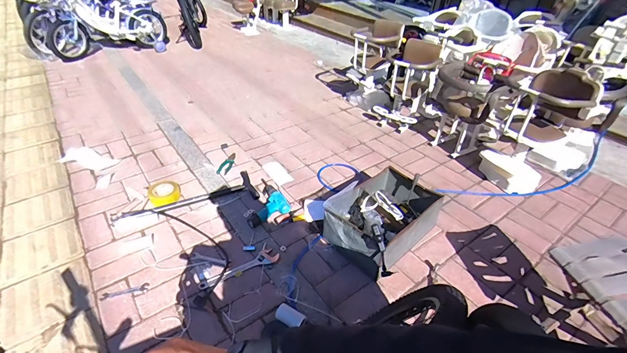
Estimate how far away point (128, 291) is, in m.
1.08
